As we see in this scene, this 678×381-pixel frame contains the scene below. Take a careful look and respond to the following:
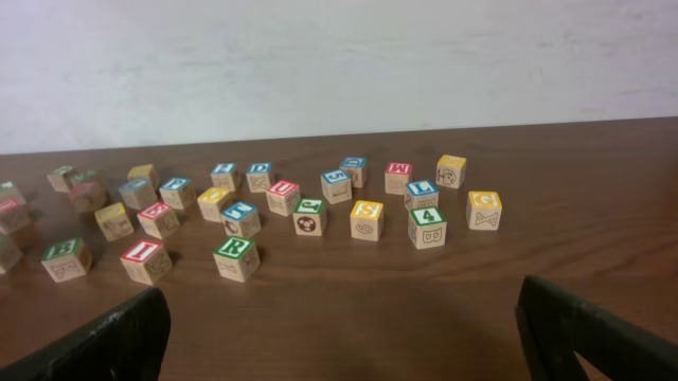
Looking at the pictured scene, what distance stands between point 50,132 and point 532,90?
0.877m

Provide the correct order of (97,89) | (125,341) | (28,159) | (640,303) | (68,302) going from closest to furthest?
1. (125,341)
2. (640,303)
3. (68,302)
4. (97,89)
5. (28,159)

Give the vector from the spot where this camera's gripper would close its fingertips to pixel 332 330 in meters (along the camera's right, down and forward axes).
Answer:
(-0.003, 0.080, 0.183)

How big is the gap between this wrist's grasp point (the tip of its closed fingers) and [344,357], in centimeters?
18.7

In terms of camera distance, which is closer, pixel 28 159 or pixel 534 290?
pixel 534 290

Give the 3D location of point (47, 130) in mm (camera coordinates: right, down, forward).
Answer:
(-552, -111, 651)

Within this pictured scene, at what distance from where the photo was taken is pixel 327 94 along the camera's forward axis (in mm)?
585

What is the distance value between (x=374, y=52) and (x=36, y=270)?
52.3 cm

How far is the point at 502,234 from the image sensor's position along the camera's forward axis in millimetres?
358

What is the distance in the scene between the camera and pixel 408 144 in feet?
1.845

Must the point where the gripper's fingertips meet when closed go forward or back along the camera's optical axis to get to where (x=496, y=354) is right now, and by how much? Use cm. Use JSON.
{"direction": "forward", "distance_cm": 15.4}

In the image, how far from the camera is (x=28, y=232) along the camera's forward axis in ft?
1.437

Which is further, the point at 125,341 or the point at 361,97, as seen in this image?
the point at 361,97

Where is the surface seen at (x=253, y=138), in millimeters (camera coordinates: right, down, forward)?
(-151, -94, 635)

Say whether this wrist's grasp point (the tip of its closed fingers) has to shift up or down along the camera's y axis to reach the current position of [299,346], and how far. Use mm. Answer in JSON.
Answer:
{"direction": "down", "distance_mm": 89}

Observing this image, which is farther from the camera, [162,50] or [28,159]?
[28,159]

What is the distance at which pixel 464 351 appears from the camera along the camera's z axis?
0.828ft

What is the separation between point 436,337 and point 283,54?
469mm

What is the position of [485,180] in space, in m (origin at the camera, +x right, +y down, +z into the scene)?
(0.196, -0.011, 0.448)

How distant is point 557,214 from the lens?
1.242ft

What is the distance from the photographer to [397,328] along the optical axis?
10.78 inches

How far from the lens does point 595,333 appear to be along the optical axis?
6.7cm

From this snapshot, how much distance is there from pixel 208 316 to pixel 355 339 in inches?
5.17

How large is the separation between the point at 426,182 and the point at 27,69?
696 mm

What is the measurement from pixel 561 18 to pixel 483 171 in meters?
0.267

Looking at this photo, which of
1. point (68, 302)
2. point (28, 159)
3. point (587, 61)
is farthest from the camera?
point (28, 159)

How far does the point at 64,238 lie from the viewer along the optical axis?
42.0 cm
